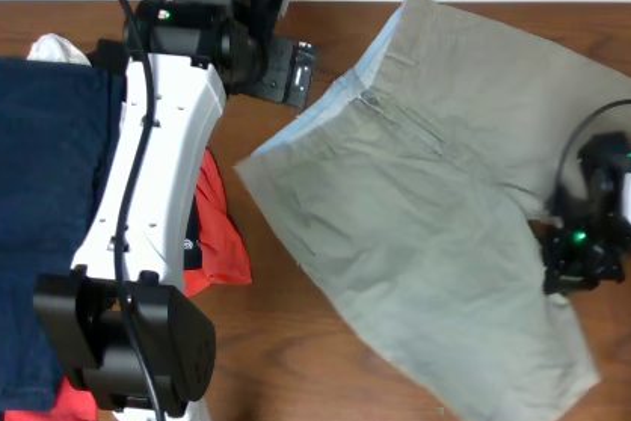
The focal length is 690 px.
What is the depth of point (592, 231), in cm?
79.0
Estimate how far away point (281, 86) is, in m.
0.71
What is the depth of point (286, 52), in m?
0.70
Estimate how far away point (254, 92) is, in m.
0.71
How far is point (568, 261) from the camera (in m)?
0.83
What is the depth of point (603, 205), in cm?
72.1
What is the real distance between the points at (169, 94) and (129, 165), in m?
0.06
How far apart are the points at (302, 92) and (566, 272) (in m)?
0.37
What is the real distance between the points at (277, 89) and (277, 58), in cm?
3.2
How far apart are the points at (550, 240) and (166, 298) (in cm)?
52.4
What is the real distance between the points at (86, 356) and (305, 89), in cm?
37.0
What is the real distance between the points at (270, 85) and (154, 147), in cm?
24.6
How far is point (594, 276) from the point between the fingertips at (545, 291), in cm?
10.3
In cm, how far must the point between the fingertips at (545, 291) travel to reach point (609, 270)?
10.5
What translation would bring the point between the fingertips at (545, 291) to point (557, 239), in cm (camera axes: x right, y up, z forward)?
-0.2, 7.0, -7.9
